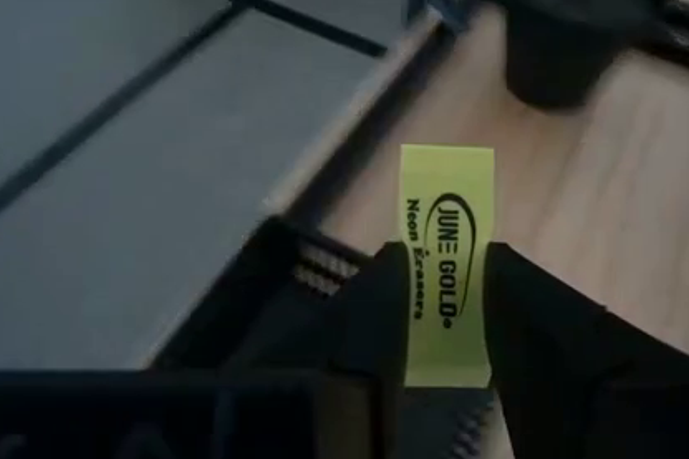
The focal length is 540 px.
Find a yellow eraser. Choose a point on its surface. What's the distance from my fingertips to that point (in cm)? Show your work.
Where the fingertips would meet: at (454, 274), depth ≈ 11.0 cm
Yellow eraser: at (446, 173), depth ≈ 11.6 cm
Forward = object depth - fingertip depth = 11.6 - 11.0 = 0.6 cm
Right of the fingertips ≈ -0.1 cm
Down from the fingertips ≈ -2.1 cm
Total distance = sqrt(forward^2 + right^2 + down^2) = sqrt(0.6^2 + (-0.1)^2 + (-2.1)^2) = 2.2 cm
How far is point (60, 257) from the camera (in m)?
1.219
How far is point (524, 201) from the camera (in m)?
0.378
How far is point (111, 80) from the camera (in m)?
1.570
